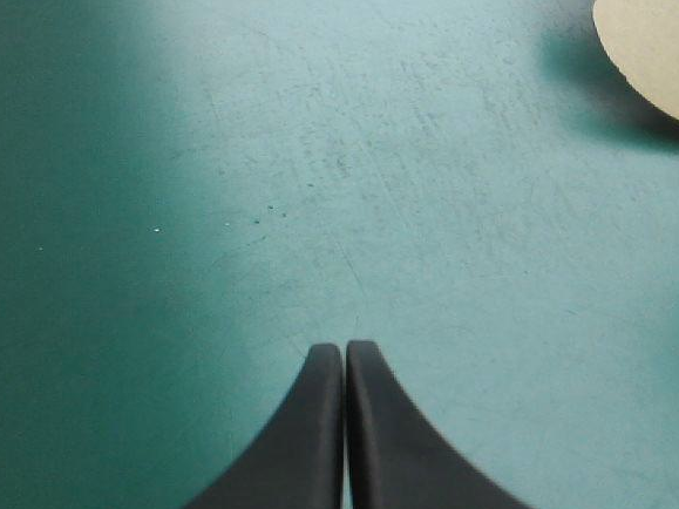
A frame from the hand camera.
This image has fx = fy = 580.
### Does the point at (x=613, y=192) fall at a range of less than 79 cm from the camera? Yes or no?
Yes.

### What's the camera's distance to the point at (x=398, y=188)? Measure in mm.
359 mm.

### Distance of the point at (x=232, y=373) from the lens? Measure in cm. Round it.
29 cm.

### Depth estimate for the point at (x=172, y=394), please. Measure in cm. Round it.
28 cm.

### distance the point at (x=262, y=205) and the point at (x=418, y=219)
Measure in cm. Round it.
9 cm.

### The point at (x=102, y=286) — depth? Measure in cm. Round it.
31 cm.

